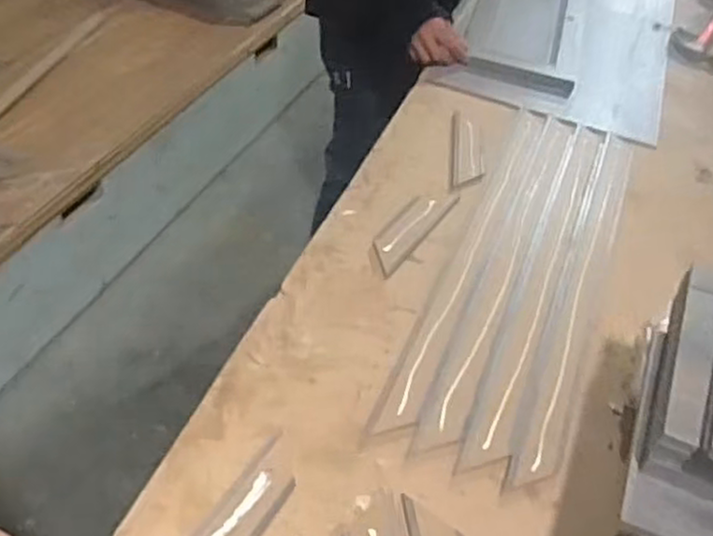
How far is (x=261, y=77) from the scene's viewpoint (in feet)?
7.190

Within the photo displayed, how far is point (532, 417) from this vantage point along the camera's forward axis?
2.352 ft

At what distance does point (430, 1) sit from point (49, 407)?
47.54 inches

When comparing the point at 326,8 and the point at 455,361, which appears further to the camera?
the point at 326,8

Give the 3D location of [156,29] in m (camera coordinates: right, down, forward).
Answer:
(-0.568, -0.678, 2.123)

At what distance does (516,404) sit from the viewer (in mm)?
727

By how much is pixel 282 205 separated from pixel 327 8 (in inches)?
39.00

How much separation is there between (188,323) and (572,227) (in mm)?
1191

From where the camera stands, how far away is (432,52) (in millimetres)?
1165

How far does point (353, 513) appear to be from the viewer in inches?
24.77

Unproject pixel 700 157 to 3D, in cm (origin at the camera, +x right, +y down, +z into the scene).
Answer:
(50.8, -16.2, 108.3)

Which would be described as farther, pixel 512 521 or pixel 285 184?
pixel 285 184

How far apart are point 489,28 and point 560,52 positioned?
0.127 metres

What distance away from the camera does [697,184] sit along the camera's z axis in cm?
105.6

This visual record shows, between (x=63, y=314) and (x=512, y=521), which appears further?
(x=63, y=314)

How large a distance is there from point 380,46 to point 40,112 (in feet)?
2.973

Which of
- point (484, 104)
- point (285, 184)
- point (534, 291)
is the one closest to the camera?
point (534, 291)

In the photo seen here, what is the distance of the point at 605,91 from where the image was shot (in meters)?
1.176

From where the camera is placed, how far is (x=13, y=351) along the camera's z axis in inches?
64.51

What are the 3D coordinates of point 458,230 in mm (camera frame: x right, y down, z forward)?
(124, -46, 900)

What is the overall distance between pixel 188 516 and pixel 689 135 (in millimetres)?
917

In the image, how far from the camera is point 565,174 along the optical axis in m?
1.009

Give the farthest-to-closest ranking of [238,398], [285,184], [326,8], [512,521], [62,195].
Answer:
[285,184] → [62,195] → [326,8] → [238,398] → [512,521]
